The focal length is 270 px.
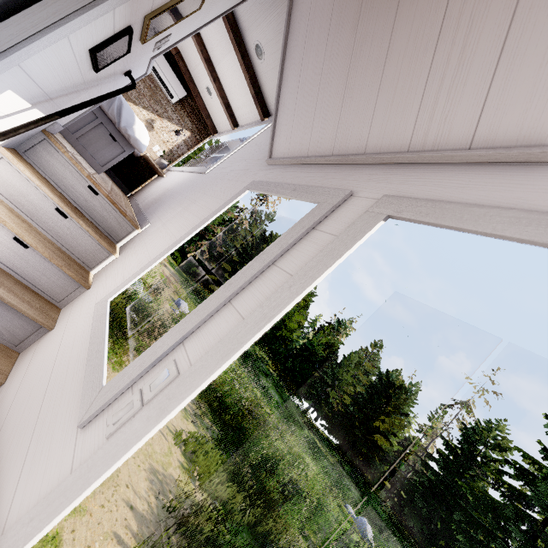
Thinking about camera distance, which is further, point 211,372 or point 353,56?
point 353,56

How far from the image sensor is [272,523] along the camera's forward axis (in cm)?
601

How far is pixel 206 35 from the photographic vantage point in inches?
152

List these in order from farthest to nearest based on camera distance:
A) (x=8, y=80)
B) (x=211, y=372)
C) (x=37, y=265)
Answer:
(x=37, y=265)
(x=8, y=80)
(x=211, y=372)

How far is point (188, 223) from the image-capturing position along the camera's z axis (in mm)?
2033

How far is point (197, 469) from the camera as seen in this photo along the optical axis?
5.89 m

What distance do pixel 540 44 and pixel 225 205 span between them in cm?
151

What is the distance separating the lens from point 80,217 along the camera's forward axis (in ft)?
7.16

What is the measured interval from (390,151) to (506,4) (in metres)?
0.49

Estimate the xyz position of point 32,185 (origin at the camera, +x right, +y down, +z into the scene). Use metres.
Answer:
(-1.74, -0.64, 1.97)

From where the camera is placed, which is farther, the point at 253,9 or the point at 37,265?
the point at 253,9

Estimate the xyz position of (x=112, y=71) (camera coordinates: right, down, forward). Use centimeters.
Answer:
(-109, -137, 186)

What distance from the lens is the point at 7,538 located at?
2.35 ft

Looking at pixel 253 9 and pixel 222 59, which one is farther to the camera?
pixel 222 59

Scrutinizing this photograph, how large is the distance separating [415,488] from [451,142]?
51.4m

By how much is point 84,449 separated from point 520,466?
49.1 metres

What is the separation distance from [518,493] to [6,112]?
4795cm

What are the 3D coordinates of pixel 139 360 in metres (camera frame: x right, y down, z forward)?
(-0.49, 0.32, 1.00)

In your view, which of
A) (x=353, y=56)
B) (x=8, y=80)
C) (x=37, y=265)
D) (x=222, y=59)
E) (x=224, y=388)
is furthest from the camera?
(x=224, y=388)

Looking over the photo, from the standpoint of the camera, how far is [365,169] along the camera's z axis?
4.10ft

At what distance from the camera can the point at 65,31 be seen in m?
1.01

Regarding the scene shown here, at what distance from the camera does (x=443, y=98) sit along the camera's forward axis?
0.99m

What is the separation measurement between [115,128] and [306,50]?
101 inches
